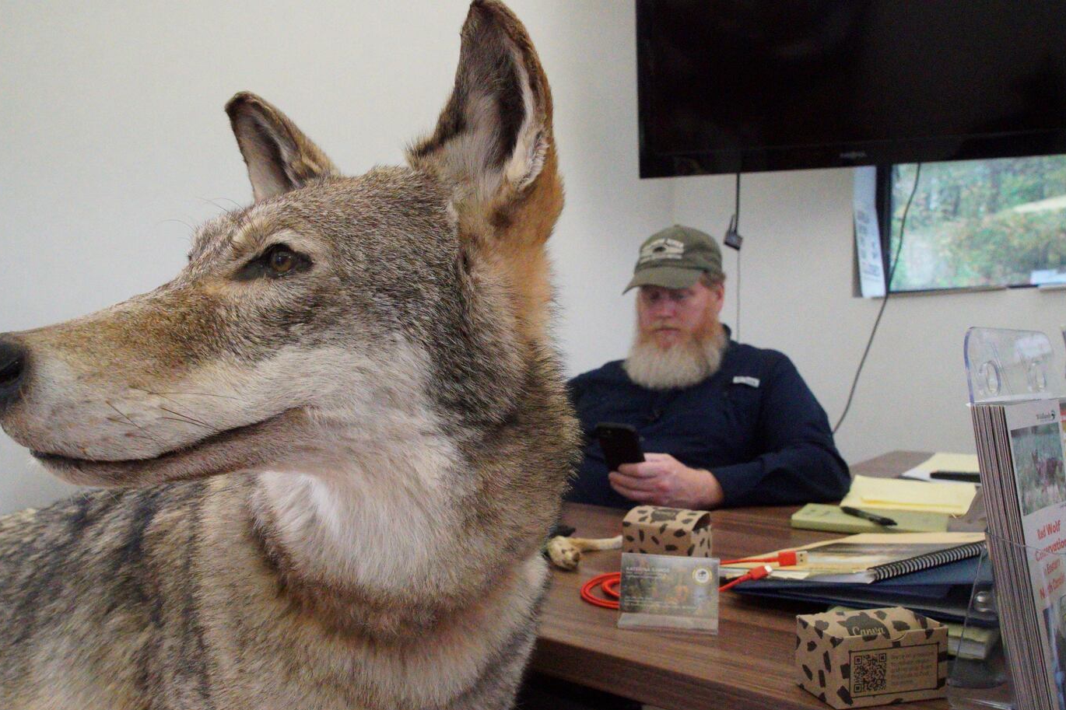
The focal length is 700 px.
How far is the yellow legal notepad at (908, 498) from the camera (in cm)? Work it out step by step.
Opposite edges: (848, 492), (973, 500)
True span parallel to the image plane ≈ 28.9 cm
Apparent span = √((973 - 848)² + (500 - 492)²) = 125 px
Depth = focal length × true span / apparent span = 700 × 28.9 / 125 = 161.8 cm
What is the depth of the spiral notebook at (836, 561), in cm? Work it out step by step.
Opposite edges: (720, 568), (980, 551)
True span parallel to the image plane ≈ 37.2 cm
Apparent span = √((980 - 720)² + (568 - 551)²) = 261 px
Depth = focal length × true span / apparent span = 700 × 37.2 / 261 = 99.8 cm
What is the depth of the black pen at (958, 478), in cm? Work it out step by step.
Opposite edges: (930, 476), (980, 478)
True span parallel to the image plane ≈ 14.1 cm
Apparent span = √((980 - 930)² + (478 - 476)²) = 50 px
Depth = focal length × true span / apparent span = 700 × 14.1 / 50 = 197.4 cm
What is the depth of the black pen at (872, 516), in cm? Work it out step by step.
Opposite edges: (839, 508), (896, 525)
True span parallel to the image plane ≈ 11.9 cm
Apparent span = √((896 - 839)² + (525 - 508)²) = 59 px
Depth = focal length × true span / apparent span = 700 × 11.9 / 59 = 141.2 cm
